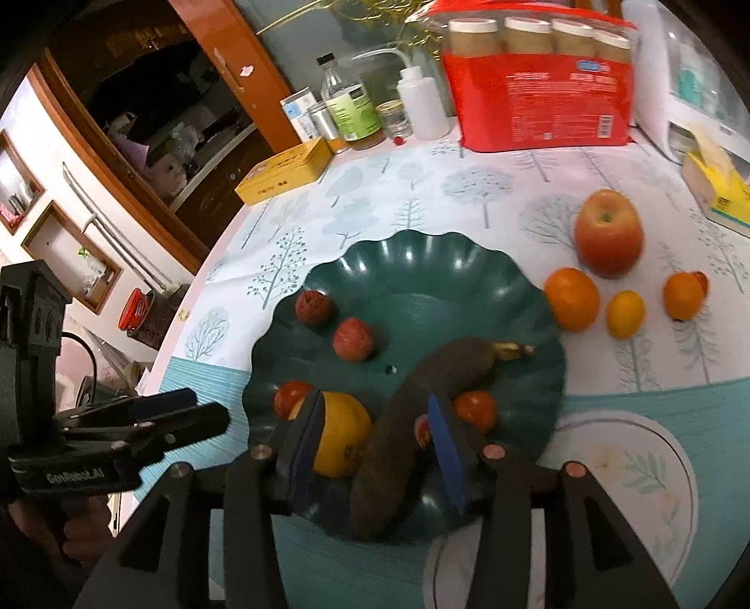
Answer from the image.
1. I need the width of the wrinkled brown-red fruit near column 313, row 307. (in cm)
Around 3.3 cm.
2. Let me check the distance from the cherry tomato near column 475, row 406 to the plate near column 423, row 290. (in cm)
Around 11.3 cm.
3. What is the distance between the camera and the wrinkled brown-red fruit near column 313, row 307, in cm?
Around 23.7 cm.
